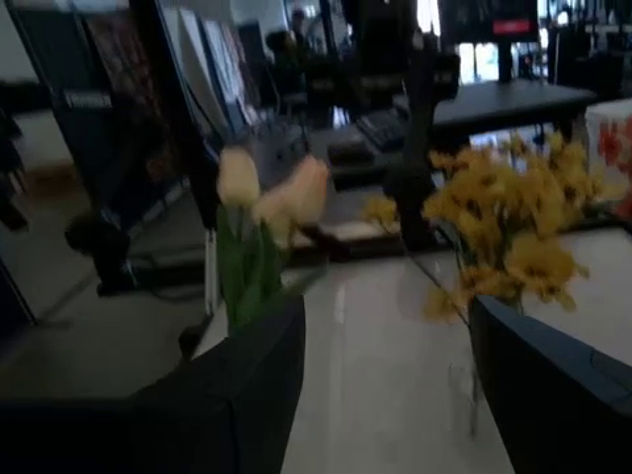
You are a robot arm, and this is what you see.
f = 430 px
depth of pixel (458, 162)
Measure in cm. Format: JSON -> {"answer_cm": 29.3}
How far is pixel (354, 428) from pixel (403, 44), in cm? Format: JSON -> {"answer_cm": 44.8}
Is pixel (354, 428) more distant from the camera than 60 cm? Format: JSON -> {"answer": false}
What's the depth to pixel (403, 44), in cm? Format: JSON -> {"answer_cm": 50.2}
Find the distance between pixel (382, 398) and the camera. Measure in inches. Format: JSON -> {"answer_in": 19.3}
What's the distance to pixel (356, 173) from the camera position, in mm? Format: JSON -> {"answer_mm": 1082}
